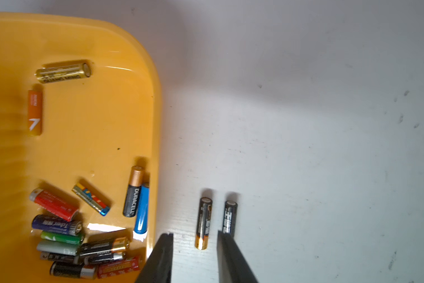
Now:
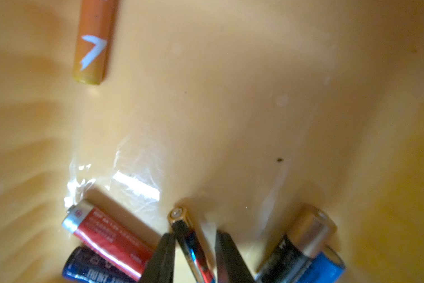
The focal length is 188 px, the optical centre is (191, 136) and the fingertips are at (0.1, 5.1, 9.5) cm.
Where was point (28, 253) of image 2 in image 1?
[14, 217]
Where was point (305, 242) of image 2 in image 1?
[132, 180]
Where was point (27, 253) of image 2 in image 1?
[13, 217]
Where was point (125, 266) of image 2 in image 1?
[60, 213]
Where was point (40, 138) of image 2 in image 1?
[16, 161]
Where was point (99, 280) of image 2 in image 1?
[49, 224]
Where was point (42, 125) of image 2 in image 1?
[16, 155]
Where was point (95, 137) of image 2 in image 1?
[40, 157]
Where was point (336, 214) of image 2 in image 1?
[150, 168]
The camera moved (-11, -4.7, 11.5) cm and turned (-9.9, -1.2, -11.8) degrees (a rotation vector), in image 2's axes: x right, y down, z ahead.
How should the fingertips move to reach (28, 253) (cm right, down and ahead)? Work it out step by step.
Same point in image 1: (14, 217)
Lens distortion: small
With the camera's turn undone = (14, 217) rotated by (9.9, 1.2, 11.8) degrees = (19, 145)
Parallax in y = 145 - 253 = -108 px
Pixels from centre = 145 - 136 = 9 px
Depth = (focal length × move down - pixels from centre × move ahead) / parallax = (188 × (-4.7) - 9 × 11.5) / (-108) = (-883.6 - 103.5) / (-108) = -987.1 / (-108) = 9.1 cm
Right of the camera ≈ -8.0 cm
Down from the camera ≈ 5.3 cm
From the fingertips = (right, down, depth) - fingertips = (-8.0, 5.3, 9.1) - (0.1, 5.1, 9.5) = (-8.1, 0.2, -0.4) cm
If I closed now, would that point be between the fingertips? no
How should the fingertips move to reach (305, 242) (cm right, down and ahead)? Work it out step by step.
Same point in image 1: (132, 180)
Lens distortion: small
With the camera's turn undone = (132, 180) rotated by (9.9, 1.2, 11.8) degrees = (133, 135)
Parallax in x = 133 - 305 = -172 px
Pixels from centre = 133 - 191 = -58 px
Depth = (focal length × move right - pixels from centre × move ahead) / parallax = (188 × (-11) - (-58) × 11.5) / (-172) = (-2068 - (-667)) / (-172) = -1401 / (-172) = 8.1 cm
Right of the camera ≈ 5.0 cm
Down from the camera ≈ 4.3 cm
From the fingertips = (right, down, depth) - fingertips = (5.0, 4.3, 8.1) - (0.1, 5.1, 9.5) = (4.9, -0.8, -1.4) cm
If I closed now, would that point be between the fingertips? maybe
